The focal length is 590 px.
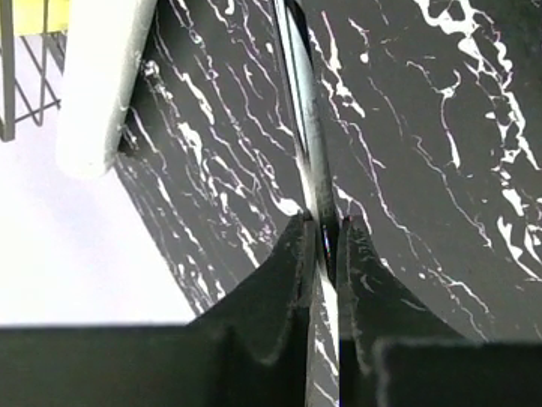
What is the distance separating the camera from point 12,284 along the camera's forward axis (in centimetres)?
71.0

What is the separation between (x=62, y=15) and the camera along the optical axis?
1.834ft

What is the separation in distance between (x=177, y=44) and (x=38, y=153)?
37.2 cm

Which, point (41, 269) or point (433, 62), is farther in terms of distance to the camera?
point (41, 269)

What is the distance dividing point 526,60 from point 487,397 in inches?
8.89

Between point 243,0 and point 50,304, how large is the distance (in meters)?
0.471

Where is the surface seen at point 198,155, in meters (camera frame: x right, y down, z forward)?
(-0.064, -0.044, 0.539)

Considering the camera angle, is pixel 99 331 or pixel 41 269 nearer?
pixel 99 331

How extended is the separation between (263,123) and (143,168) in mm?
282

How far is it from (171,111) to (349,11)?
0.276 m

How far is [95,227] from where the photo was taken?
0.765 m

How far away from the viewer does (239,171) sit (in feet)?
1.598

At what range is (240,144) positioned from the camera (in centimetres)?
46.7

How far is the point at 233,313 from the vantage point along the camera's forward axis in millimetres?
87

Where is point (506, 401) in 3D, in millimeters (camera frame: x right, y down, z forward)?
(17, 14, 41)

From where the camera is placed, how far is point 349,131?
350mm

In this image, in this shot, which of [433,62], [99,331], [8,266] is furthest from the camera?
[8,266]

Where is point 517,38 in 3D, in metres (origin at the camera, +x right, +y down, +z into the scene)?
(0.104, -0.070, 0.232)

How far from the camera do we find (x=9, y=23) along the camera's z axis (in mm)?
469

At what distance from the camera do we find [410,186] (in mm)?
325

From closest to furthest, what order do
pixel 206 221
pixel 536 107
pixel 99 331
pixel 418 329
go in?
1. pixel 99 331
2. pixel 418 329
3. pixel 536 107
4. pixel 206 221

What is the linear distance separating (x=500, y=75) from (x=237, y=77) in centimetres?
22.5

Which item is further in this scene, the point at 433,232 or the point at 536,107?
the point at 433,232
